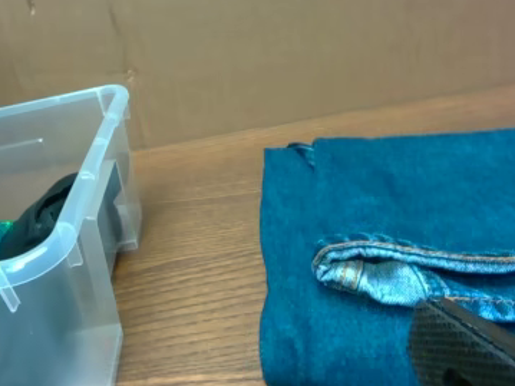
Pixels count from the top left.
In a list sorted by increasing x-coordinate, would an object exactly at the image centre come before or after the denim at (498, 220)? Before.
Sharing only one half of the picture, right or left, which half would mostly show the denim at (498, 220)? Right.
